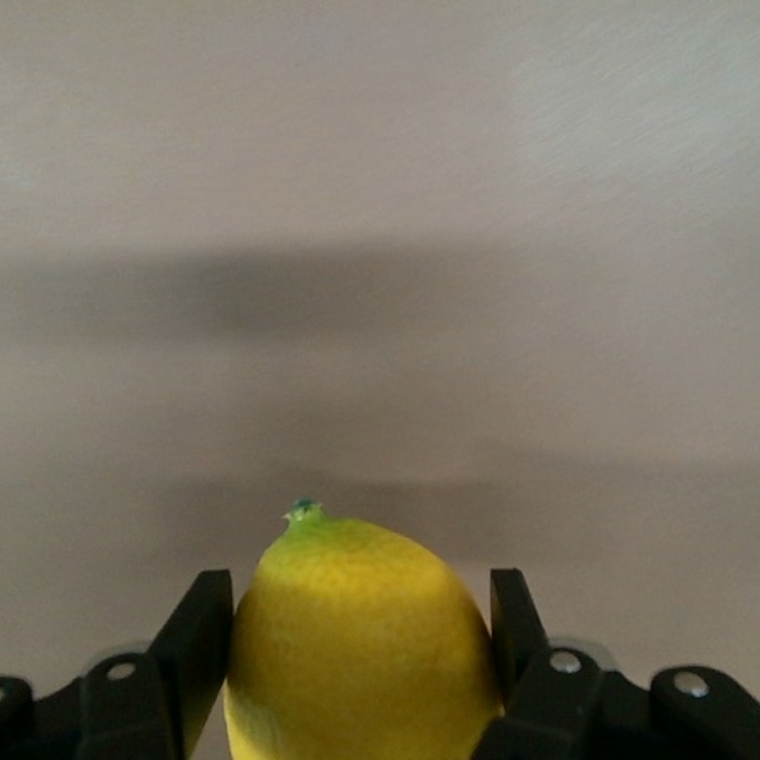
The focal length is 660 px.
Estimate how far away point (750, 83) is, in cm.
17.6
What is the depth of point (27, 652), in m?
0.24
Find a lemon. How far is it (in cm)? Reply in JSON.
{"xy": [360, 645], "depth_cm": 13.1}
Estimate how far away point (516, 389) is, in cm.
20.2
